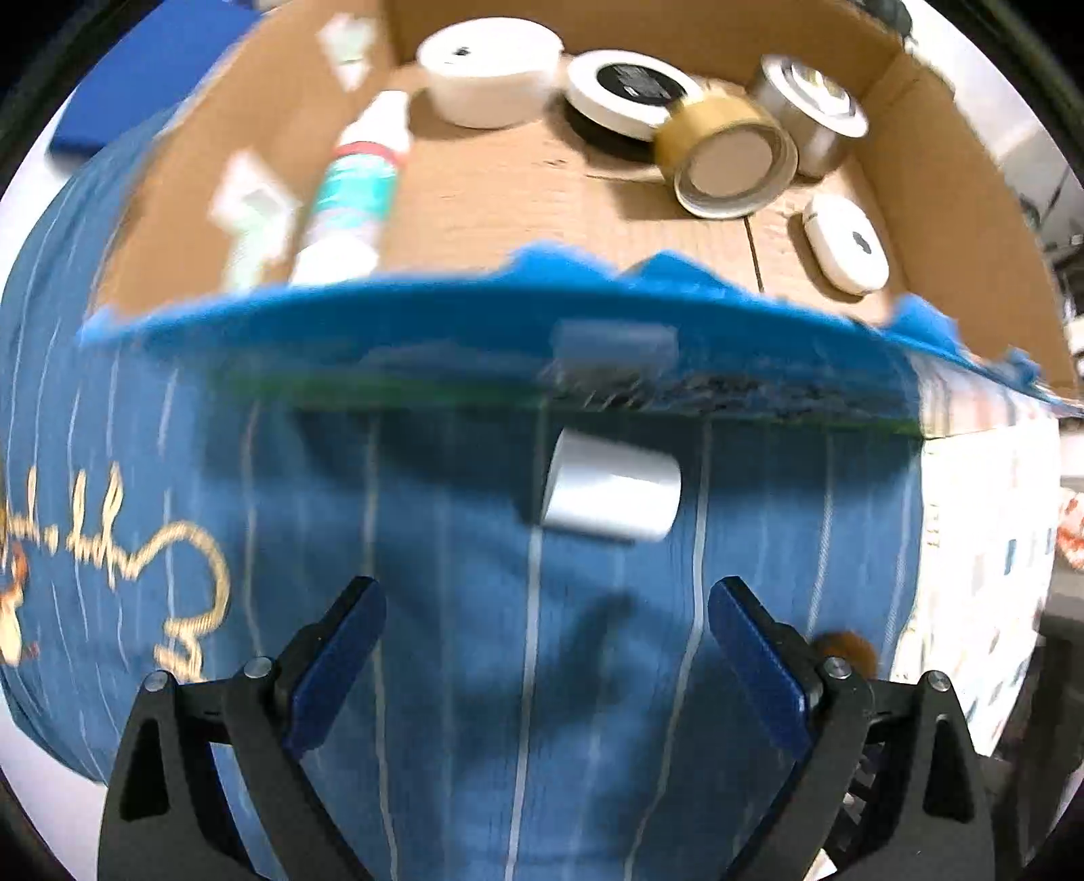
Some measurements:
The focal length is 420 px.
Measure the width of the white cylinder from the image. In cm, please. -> 4.5cm
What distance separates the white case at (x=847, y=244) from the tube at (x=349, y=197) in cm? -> 22.3cm
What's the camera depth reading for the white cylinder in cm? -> 13.3cm
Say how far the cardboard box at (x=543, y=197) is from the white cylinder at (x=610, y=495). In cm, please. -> 13.2cm
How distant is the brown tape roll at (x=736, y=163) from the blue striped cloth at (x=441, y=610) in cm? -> 22.2cm
